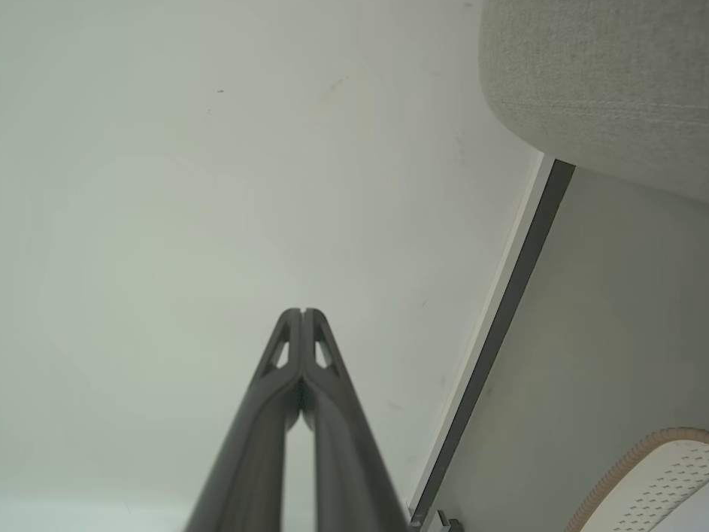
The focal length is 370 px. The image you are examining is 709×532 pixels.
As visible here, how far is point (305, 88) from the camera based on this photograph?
555mm

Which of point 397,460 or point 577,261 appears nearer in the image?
point 577,261

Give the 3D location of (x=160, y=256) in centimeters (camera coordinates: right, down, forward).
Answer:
(-34.2, -1.8, 61.6)

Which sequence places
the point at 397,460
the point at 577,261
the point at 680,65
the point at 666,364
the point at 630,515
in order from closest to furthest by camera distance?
the point at 680,65 → the point at 630,515 → the point at 666,364 → the point at 577,261 → the point at 397,460

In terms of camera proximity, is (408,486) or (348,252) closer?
(348,252)

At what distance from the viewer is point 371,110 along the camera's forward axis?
1.920 feet

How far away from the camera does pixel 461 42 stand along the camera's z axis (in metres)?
0.571

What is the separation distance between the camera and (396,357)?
80.0cm

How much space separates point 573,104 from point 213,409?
2.668 feet

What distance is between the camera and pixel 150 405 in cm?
74.2

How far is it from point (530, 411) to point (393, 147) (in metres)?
0.551

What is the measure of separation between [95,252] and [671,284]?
2.820ft

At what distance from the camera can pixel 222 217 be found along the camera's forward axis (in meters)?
0.611

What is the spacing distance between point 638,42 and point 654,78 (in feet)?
0.065

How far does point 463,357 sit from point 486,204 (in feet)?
1.110

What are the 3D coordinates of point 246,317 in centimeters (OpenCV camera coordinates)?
(-21.1, 9.9, 69.7)

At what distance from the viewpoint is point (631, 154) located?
24.8 cm

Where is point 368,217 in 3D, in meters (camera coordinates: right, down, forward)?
(0.021, -0.083, 0.657)

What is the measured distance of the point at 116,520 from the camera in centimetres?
88.1

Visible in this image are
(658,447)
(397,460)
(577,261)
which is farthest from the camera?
(397,460)

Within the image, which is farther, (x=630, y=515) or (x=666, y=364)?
(x=666, y=364)

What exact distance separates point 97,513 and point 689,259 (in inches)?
53.13

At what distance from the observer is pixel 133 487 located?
2.753 ft
